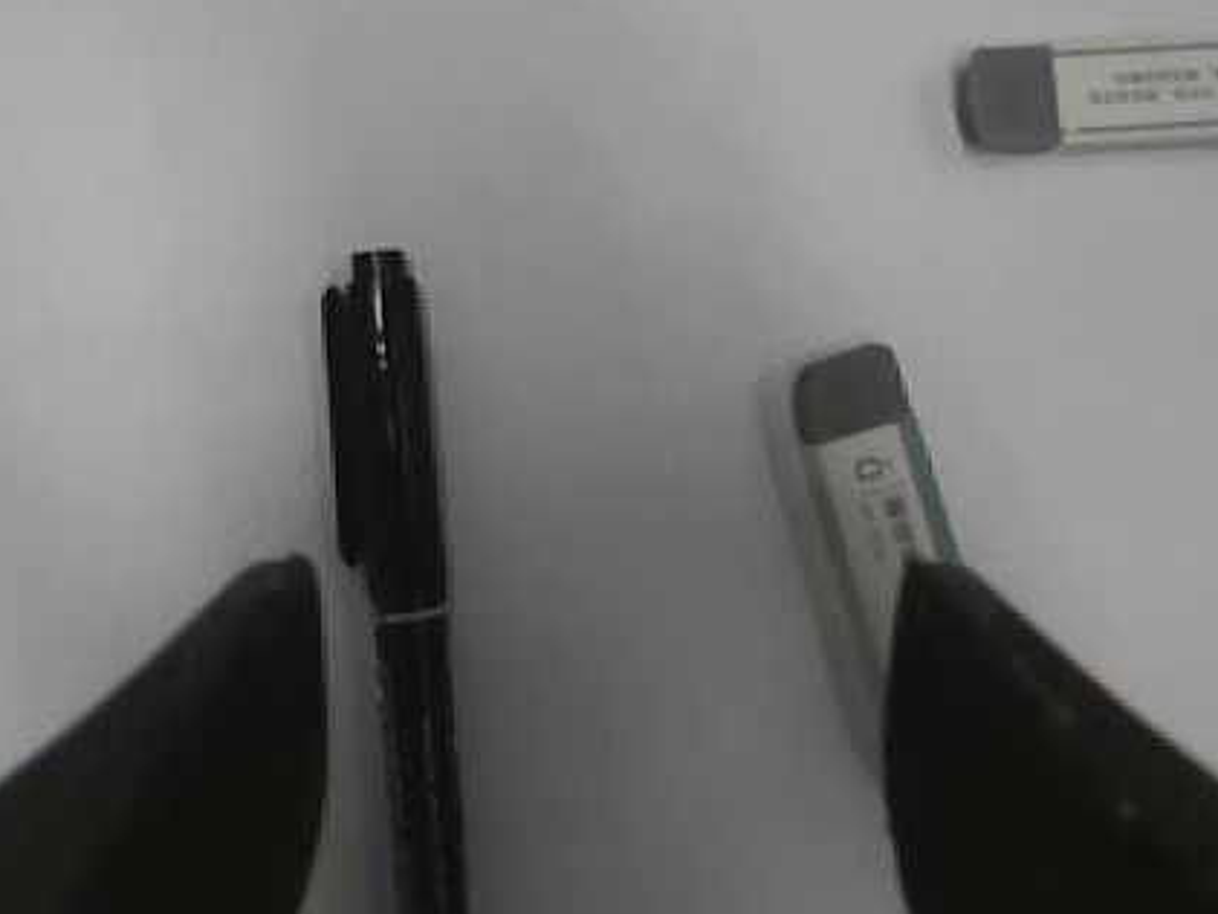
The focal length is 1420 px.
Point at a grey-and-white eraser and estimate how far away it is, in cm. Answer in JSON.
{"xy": [1161, 91], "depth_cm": 21.1}
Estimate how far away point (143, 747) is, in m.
0.087
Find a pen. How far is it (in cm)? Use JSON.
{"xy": [389, 516], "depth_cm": 19.2}
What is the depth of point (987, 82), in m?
0.209
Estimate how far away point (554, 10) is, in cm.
20.9
